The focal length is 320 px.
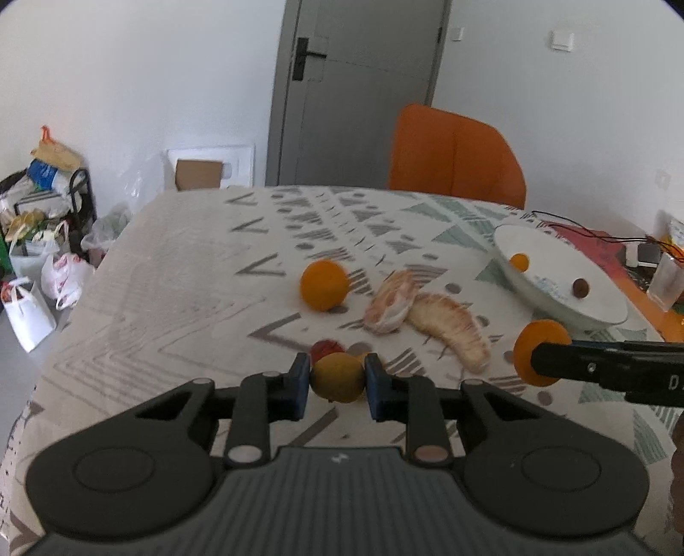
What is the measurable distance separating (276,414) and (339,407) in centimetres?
9.6

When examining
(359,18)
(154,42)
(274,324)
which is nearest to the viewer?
(274,324)

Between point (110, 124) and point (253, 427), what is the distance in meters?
1.78

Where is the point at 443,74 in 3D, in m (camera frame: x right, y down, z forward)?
(0.577, -1.179, 1.419)

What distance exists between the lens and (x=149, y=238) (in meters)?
0.30

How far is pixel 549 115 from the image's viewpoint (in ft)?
2.88

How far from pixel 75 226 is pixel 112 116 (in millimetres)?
586

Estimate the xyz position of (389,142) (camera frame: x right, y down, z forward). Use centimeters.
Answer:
(27.9, -81.5, 165.9)

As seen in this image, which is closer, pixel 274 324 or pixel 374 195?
pixel 274 324

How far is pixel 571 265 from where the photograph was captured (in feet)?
1.21

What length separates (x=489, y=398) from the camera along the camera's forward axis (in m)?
0.09

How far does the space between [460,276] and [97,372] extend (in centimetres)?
34.0

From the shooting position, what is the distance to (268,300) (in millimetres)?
249

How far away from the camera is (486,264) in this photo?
353 millimetres

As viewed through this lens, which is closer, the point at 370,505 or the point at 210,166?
the point at 370,505

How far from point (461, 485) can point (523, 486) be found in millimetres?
13

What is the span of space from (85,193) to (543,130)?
2.15 meters

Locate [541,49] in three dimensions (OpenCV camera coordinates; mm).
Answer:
(801, -938, 799)

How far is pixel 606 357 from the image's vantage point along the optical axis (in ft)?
0.37

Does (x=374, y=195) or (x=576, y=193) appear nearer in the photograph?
(x=374, y=195)

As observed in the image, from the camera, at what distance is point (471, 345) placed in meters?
0.23

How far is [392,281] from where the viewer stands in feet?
0.86

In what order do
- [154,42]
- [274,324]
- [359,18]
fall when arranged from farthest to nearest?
[359,18] > [154,42] > [274,324]
